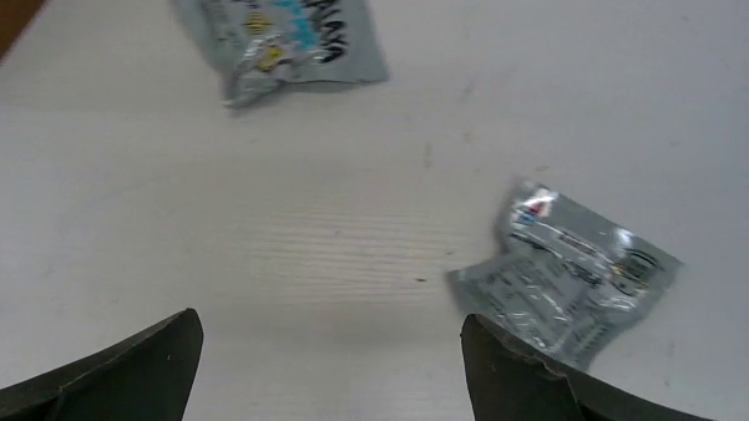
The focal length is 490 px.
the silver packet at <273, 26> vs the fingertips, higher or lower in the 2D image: Higher.
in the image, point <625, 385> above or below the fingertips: Below.
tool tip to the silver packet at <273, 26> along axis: 0.18m.
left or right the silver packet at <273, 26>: Left.
